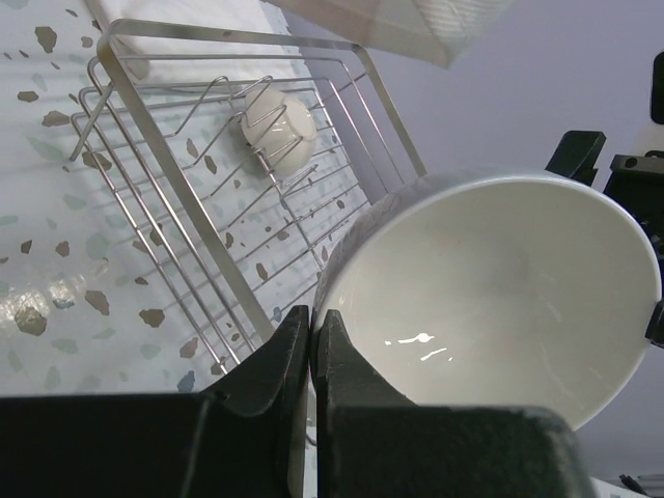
range delta pixel (x=338, y=196) minus pixel (x=193, y=181) (mm) = 198
farthest of pixel (x=228, y=213) and pixel (x=418, y=375) = pixel (x=228, y=213)
pixel (x=461, y=23) z distance from camera (mm) = 87
closer: pixel (x=513, y=190) or pixel (x=6, y=160) = pixel (x=513, y=190)
